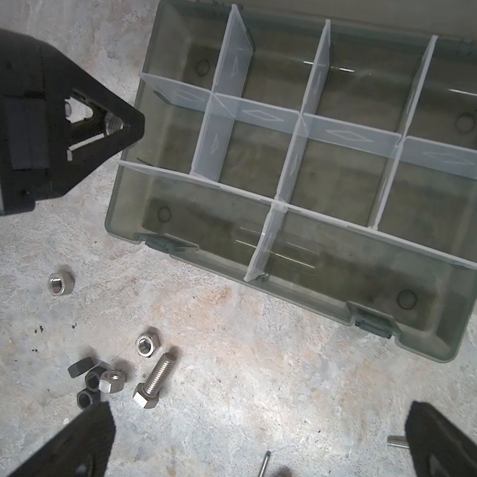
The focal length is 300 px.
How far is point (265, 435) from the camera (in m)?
0.287
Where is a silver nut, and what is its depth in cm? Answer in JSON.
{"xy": [112, 379], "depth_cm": 31.4}
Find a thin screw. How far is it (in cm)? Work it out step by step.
Location: (166, 362)
Opposite edges: (147, 395), (170, 353)
Size in pixels = sqrt((170 - 147)^2 + (395 - 353)^2) = 48 px
True size ≈ 4.5 cm
Distance from the camera = focal length * true size / size in pixels = 300 * 4.5 / 48 = 28.1 cm
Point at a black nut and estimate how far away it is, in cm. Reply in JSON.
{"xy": [82, 366], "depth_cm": 32.3}
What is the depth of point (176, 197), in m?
0.308
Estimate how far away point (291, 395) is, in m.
0.281
